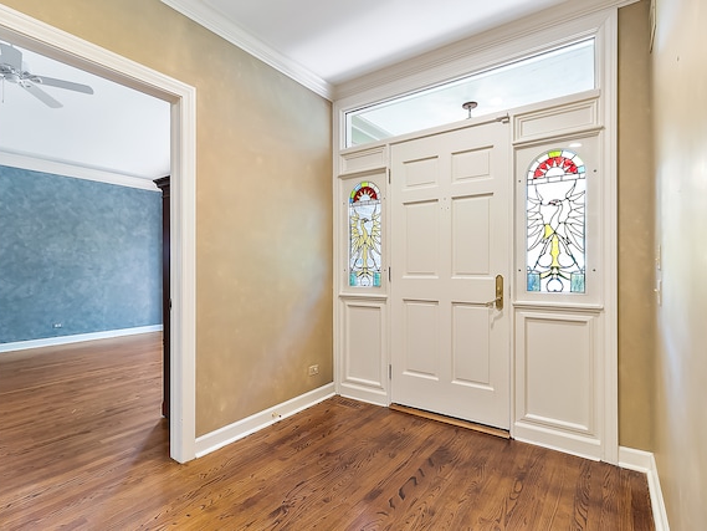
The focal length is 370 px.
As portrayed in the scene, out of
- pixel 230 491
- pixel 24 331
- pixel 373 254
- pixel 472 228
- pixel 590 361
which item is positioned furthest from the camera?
pixel 24 331

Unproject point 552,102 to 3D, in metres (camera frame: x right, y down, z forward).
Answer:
(1.32, -1.08, 2.53)

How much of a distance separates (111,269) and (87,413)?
4178mm

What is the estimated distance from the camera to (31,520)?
175 cm

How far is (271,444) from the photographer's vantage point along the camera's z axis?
2573 millimetres

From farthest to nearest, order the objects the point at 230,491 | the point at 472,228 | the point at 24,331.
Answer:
the point at 24,331
the point at 472,228
the point at 230,491

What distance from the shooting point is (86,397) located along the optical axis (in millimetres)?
3444

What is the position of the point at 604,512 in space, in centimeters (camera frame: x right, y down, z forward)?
(123, 121, 187)

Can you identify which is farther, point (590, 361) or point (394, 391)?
point (394, 391)

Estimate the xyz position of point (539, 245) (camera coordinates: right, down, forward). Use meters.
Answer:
(1.29, -0.14, 2.63)

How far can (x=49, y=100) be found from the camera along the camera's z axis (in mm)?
3294

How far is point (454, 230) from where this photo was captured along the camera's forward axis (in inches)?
116

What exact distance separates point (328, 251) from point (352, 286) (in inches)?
15.7

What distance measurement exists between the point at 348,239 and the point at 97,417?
8.46 ft

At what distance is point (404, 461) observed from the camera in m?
2.35

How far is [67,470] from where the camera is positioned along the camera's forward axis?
2191 mm

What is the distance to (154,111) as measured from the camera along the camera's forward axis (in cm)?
397

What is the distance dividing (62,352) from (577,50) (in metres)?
6.85

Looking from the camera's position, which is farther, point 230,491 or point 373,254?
point 373,254

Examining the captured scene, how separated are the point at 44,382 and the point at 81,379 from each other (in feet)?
1.12

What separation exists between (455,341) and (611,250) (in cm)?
121

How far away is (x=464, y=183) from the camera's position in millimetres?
2900

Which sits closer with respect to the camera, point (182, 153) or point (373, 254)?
point (182, 153)
